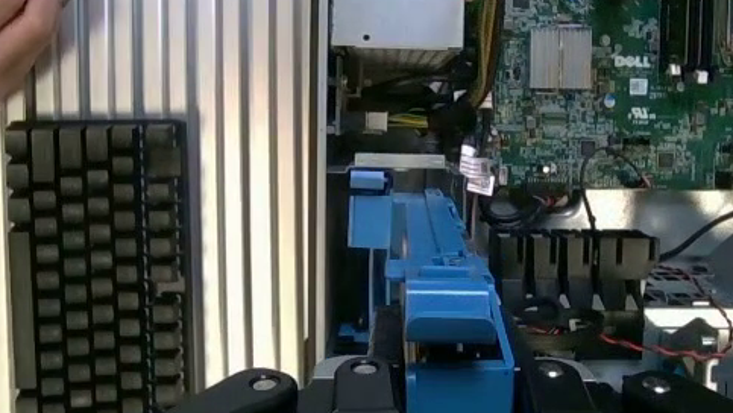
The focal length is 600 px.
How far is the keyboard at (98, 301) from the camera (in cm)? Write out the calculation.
Physical size ≈ 12.1 cm
Edge pixels: (13, 304), (187, 298)
Apparent size = √((187 - 13)² + (304 - 298)²) = 174 px
Depth = focal length × physical size / apparent size = 600 × 12.1 / 174 = 41.7 cm
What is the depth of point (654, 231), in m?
0.457
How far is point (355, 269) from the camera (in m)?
0.338
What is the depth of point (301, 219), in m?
0.454
